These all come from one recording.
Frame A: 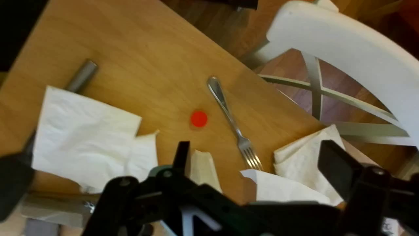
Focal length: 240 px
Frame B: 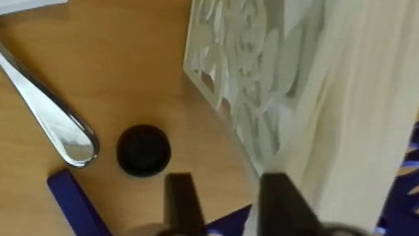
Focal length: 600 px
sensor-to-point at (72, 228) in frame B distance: 14.2in
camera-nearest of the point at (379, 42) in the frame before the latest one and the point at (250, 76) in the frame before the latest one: The point at (379, 42) in the frame before the latest one
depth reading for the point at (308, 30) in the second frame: 6.8in
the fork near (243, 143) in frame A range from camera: 19.3in
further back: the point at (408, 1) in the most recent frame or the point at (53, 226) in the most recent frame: The point at (53, 226) in the most recent frame
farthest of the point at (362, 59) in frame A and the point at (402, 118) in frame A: The point at (402, 118) in frame A
